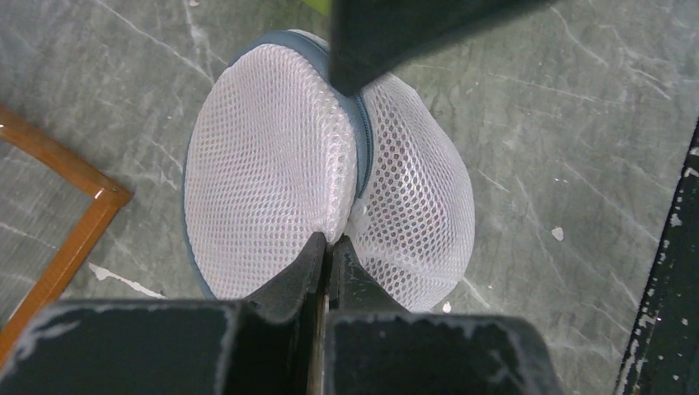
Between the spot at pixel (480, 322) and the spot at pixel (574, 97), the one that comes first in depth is the spot at pixel (480, 322).
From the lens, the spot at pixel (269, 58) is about 16.3 centimeters away.
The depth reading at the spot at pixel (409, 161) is 16.7 centimeters.
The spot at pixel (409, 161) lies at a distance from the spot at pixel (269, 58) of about 8.0 centimeters.
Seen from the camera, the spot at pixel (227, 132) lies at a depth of 18.6 centimeters.
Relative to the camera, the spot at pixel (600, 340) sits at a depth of 26.9 centimeters.
